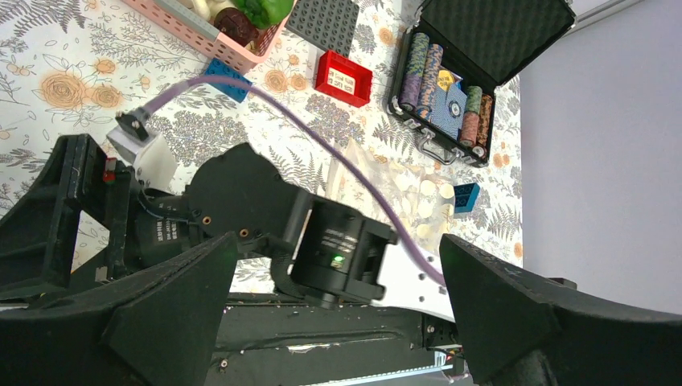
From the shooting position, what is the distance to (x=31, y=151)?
384 millimetres

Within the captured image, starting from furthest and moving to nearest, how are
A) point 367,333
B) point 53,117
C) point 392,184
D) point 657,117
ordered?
1. point 657,117
2. point 392,184
3. point 367,333
4. point 53,117

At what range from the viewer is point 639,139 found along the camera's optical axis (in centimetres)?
77.3

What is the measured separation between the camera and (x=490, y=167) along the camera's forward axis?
2.842ft

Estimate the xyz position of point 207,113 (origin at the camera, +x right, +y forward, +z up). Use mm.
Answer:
(-194, 497, 120)

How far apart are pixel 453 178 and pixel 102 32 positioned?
0.677 metres

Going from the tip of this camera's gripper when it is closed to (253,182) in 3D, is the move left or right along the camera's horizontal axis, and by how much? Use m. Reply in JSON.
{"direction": "left", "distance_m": 0.050}

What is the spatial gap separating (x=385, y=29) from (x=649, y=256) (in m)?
0.739

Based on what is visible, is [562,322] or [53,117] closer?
[562,322]

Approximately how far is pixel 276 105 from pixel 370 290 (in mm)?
372

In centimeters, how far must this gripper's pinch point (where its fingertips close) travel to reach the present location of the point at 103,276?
17.0

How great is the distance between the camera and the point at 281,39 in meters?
0.577

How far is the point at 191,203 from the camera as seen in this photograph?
0.194 meters

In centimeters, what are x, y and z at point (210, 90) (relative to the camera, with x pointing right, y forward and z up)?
(-19.3, 50.2, 15.5)

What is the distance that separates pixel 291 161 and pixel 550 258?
0.742 m

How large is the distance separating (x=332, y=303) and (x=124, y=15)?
463mm

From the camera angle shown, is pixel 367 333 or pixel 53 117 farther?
pixel 367 333

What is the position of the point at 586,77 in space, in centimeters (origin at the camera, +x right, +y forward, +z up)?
(63.1, 88.4, 30.8)

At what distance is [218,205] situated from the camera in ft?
0.641

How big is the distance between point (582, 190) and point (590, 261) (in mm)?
176

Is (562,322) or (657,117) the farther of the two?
(657,117)

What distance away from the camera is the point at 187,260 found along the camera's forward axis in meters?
0.107

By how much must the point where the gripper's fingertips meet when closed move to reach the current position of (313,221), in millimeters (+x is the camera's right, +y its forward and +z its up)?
(-21, 129, -1)

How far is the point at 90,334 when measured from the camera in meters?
0.062

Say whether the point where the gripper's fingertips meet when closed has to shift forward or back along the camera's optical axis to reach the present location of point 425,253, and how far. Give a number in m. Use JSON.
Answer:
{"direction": "forward", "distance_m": 0.144}

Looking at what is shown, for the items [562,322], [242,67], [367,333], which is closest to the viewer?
[562,322]

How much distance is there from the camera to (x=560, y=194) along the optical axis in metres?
0.897
